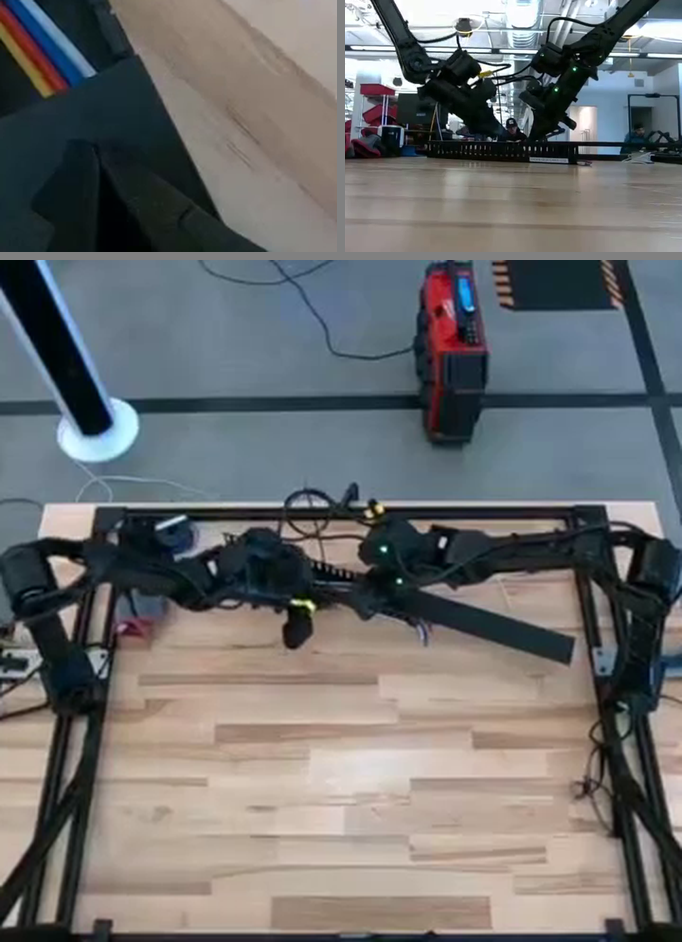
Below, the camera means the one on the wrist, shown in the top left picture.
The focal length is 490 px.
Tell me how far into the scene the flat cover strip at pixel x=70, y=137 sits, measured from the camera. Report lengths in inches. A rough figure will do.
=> ~4 inches.
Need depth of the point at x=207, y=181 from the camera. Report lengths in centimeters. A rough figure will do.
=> ~15 centimeters.
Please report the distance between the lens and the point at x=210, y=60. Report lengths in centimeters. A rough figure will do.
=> ~16 centimeters.
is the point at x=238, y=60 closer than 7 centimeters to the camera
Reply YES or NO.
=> NO.
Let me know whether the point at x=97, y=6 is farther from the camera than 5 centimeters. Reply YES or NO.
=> YES.
